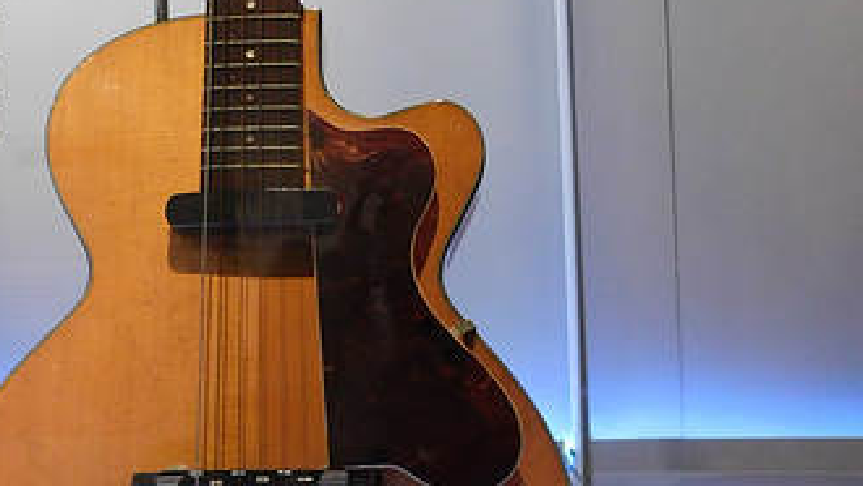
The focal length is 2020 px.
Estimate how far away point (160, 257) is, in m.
1.365
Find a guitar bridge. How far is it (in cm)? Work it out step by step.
Location: (254, 482)
Edge pixels: (132, 484), (383, 482)
Size in pixels = √((383 − 132)² + (484 − 482)²) = 251 px
Real size ≈ 16.1 cm
Depth = focal length × real size ÷ size in pixels = 2020 × 16.1 ÷ 251 = 129.6 cm
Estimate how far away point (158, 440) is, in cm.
132.0
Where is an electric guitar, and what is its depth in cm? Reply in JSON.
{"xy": [254, 343], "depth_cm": 133.6}
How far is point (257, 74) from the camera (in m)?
1.383
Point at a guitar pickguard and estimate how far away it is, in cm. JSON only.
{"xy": [396, 327], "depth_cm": 132.6}
